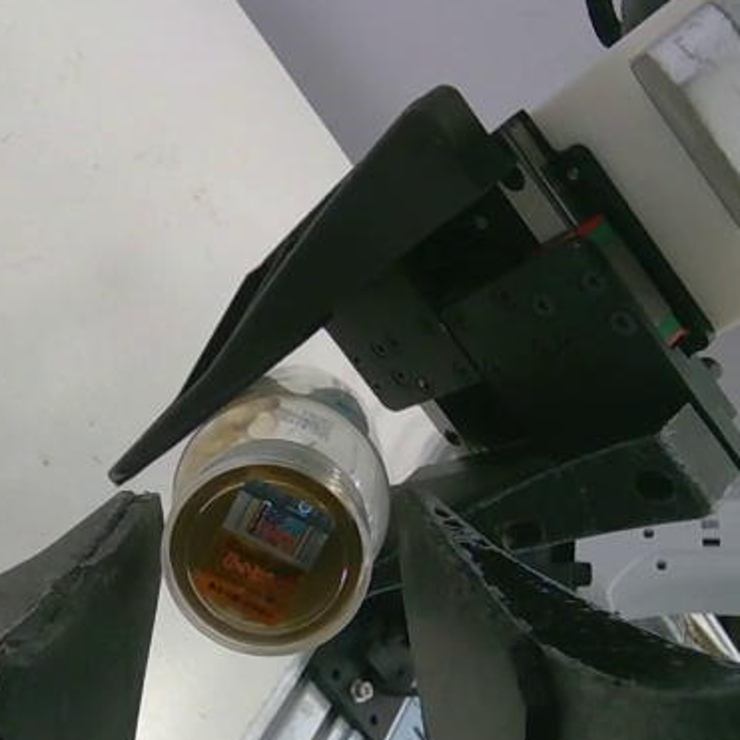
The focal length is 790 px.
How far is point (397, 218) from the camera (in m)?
0.16
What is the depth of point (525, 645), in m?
0.07
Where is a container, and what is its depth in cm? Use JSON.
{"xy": [280, 493], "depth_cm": 14.4}
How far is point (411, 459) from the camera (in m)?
0.59
